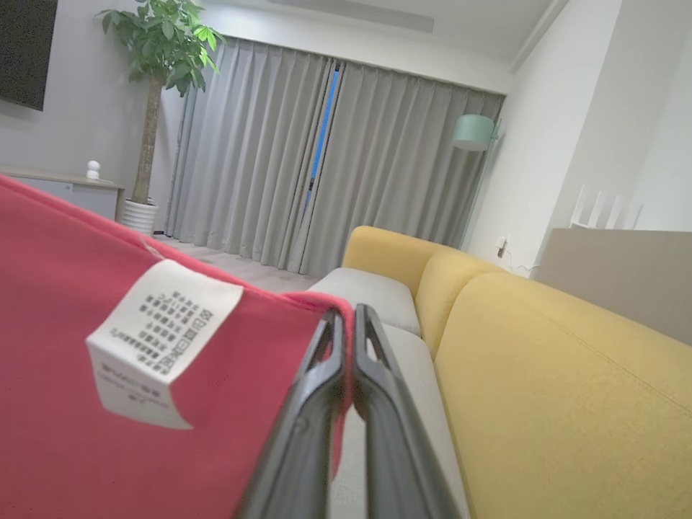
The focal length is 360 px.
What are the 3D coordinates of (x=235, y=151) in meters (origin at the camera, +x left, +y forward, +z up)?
(1.069, 3.515, 1.044)

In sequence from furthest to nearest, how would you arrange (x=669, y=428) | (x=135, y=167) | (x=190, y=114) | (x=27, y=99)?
(x=190, y=114) → (x=135, y=167) → (x=27, y=99) → (x=669, y=428)

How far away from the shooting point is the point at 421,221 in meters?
3.33

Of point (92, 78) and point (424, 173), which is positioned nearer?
point (92, 78)

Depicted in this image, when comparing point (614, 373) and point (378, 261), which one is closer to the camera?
point (614, 373)

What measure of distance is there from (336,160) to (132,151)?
1.74 m

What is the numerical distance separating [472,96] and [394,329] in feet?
8.86

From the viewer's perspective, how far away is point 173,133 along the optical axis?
3.46 metres

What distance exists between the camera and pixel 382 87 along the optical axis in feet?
10.78

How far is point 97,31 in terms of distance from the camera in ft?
8.13

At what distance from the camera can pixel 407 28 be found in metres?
3.06

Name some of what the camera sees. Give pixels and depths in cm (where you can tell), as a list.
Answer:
- yellow sofa [590,374]: 44.2 cm
- garment [14,325]
- white care label [161,342]

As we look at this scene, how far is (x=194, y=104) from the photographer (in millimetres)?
3523

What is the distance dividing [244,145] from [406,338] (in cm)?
289.1

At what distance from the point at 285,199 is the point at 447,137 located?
1591 mm

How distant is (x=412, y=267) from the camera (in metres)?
2.46

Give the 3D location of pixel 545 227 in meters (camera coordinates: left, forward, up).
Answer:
(-0.818, 1.462, 0.131)

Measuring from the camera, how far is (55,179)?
2.06 meters
